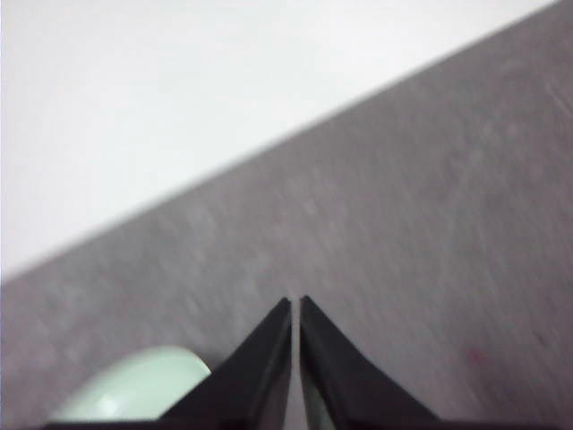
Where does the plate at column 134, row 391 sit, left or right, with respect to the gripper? left
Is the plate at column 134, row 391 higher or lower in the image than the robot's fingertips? lower
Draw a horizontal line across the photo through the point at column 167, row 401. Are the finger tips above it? yes
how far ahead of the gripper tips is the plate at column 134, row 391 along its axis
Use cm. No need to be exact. 17
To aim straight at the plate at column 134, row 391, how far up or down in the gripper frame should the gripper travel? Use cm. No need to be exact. down 20
